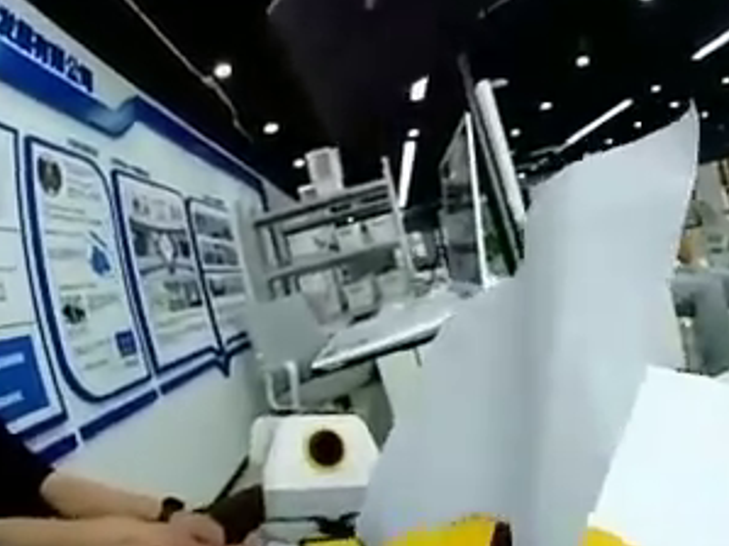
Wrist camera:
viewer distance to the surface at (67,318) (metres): 1.81
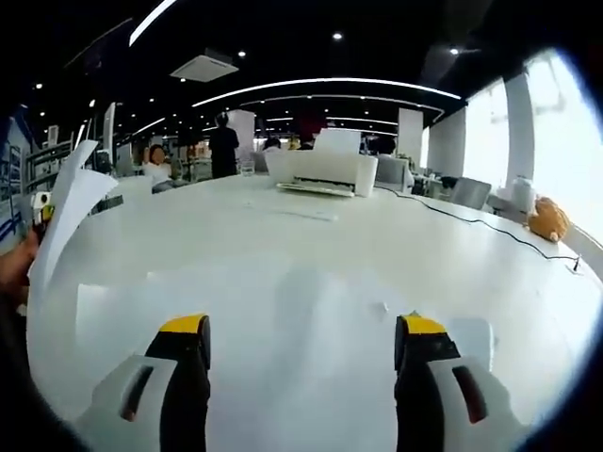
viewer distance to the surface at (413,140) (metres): 4.32
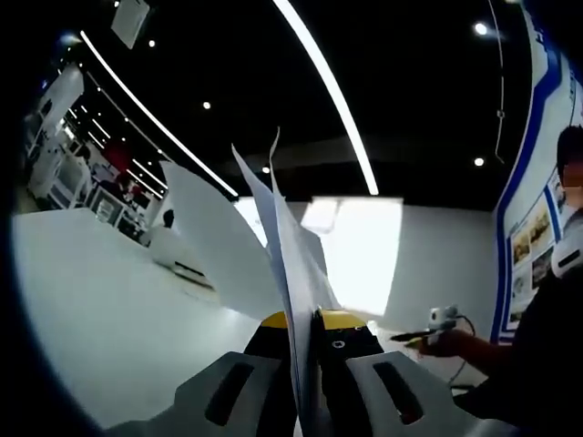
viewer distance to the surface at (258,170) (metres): 3.63
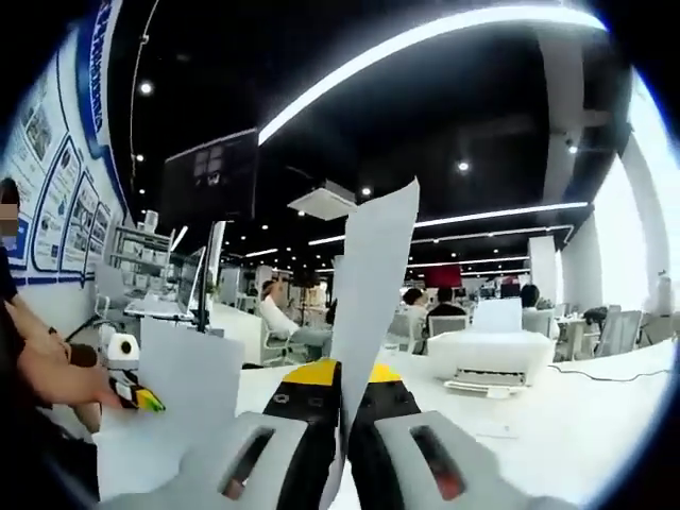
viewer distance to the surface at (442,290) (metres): 2.53
